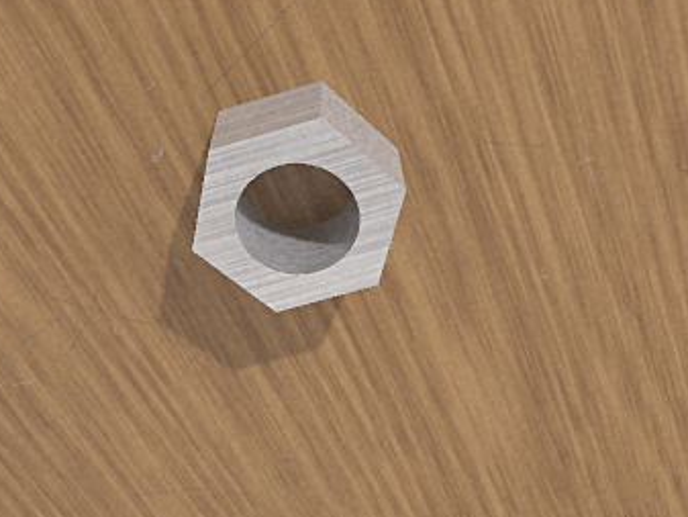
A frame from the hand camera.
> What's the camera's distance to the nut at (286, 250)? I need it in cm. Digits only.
15.9
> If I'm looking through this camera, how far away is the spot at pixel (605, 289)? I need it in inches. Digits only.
6.9
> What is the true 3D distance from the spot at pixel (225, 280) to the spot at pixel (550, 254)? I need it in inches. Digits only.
2.5
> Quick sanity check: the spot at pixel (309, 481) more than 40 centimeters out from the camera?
no
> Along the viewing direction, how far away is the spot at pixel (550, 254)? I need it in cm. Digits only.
17.2
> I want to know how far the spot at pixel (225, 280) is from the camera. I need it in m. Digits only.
0.173
